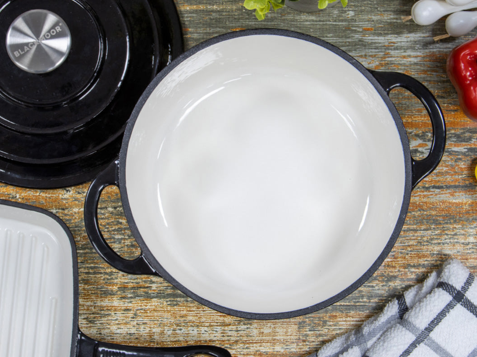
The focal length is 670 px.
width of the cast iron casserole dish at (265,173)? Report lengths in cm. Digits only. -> 25.9
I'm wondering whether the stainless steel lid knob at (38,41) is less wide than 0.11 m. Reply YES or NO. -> YES
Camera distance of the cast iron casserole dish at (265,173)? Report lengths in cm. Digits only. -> 60.3
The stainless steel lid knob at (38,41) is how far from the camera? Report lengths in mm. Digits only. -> 568
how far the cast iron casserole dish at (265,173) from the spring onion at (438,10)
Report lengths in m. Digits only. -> 0.205
